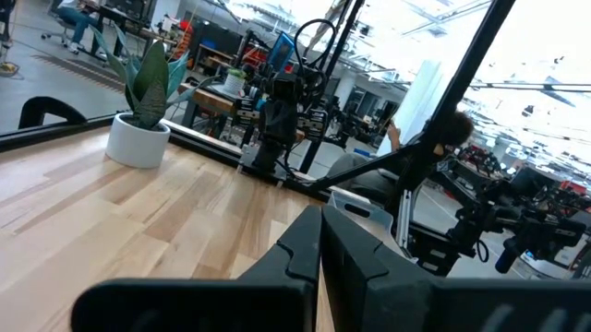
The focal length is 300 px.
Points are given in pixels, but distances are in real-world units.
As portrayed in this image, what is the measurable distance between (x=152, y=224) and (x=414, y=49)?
207.33 inches

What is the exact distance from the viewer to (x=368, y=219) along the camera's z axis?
79.4cm

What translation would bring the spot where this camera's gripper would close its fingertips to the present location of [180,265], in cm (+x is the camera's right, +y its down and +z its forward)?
(-15.4, 10.0, 25.6)

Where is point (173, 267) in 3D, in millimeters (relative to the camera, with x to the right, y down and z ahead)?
(-149, 119, 356)

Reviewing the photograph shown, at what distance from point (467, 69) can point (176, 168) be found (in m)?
0.701

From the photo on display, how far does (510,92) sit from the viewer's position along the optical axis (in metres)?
4.359

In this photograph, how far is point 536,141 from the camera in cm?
427.0

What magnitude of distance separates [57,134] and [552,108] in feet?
17.585

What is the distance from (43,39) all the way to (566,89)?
7570 millimetres

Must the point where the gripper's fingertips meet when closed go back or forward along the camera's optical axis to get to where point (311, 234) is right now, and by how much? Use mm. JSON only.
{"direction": "back", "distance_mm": 30}

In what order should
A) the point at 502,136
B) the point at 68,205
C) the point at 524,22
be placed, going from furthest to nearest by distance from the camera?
the point at 502,136
the point at 524,22
the point at 68,205

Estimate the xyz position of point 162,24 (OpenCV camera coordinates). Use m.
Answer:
(-2.137, -2.275, 4.679)

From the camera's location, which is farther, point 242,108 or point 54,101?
point 242,108

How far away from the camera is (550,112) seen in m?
4.110

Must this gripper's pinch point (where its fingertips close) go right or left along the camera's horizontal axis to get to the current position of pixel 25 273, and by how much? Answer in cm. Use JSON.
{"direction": "left", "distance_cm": 26.1}

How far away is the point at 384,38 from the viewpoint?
4.807m

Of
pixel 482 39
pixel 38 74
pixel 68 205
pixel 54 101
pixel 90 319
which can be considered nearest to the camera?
pixel 90 319

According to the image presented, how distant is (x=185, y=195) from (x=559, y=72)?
5234mm

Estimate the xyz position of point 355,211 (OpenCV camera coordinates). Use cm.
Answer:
(15.4, 11.6, 80.2)

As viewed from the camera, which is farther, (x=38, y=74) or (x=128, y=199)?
(x=38, y=74)

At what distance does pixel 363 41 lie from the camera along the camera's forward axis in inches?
191.53

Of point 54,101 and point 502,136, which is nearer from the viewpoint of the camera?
point 54,101

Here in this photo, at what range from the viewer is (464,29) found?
4429 millimetres

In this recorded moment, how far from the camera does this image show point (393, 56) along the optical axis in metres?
4.878

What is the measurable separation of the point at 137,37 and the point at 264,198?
521.7 centimetres

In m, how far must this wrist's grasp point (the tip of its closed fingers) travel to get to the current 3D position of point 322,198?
0.686

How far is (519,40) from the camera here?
4.138 m
